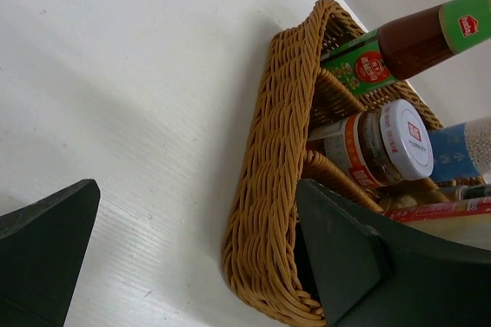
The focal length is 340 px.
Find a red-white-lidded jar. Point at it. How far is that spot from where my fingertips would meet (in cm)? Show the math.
Where the fingertips would meet: pixel (195, 187), depth ≈ 14.9 cm
Red-white-lidded jar: pixel (380, 147), depth ≈ 23.9 cm
Forward = object depth - fingertip depth = 23.9 - 14.9 = 9.0 cm
Right of the fingertips ≈ 12.8 cm
Down from the fingertips ≈ -1.8 cm
Straight-line distance = √(forward² + right² + down²) = √(9.0² + 12.8² + (-1.8)²) = 15.8 cm
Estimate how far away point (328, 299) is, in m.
0.110
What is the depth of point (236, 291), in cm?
23.1
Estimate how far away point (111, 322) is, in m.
0.182
